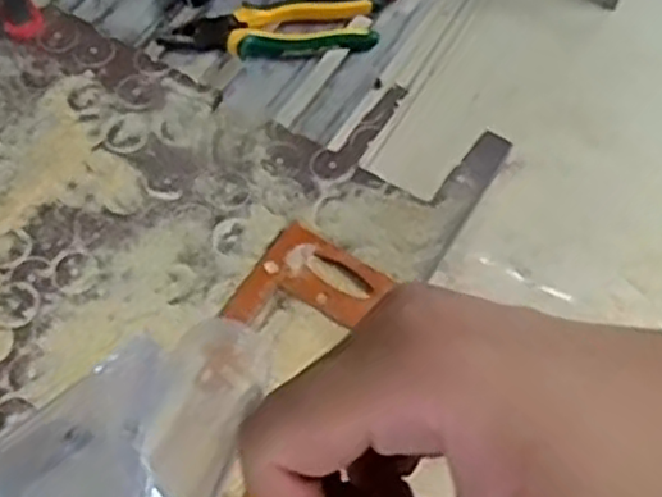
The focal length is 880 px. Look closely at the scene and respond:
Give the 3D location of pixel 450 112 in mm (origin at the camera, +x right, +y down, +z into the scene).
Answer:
(274, -315, 2033)

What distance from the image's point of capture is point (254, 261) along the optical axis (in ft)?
2.187

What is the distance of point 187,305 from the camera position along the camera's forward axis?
0.646 meters

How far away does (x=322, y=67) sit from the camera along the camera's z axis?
0.789 metres

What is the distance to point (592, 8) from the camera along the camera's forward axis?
2069 mm

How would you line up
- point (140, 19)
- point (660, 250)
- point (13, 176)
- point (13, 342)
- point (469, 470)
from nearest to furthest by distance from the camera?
point (469, 470)
point (13, 342)
point (13, 176)
point (140, 19)
point (660, 250)

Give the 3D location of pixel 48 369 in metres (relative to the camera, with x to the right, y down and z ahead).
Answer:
(-0.201, 0.086, 0.617)

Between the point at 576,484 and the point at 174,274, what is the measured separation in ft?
1.650

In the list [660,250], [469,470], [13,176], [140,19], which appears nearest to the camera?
[469,470]

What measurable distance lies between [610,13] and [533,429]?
2.048 m

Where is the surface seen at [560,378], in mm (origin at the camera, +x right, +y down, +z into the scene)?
(50, 29, 197)

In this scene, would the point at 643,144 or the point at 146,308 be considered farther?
the point at 643,144

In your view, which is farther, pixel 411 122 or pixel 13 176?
pixel 411 122

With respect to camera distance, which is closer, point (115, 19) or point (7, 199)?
point (7, 199)

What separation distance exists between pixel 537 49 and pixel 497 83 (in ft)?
0.376

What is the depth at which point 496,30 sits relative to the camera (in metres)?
1.981

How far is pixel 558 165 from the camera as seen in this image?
2.050m

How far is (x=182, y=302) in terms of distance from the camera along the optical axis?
0.646 metres

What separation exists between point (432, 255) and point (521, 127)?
1.455 m

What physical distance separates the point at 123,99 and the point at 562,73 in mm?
1484

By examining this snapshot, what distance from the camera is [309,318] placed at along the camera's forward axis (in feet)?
2.099

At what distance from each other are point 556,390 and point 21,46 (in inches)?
26.80

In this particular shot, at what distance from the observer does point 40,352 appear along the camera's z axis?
2.046 ft
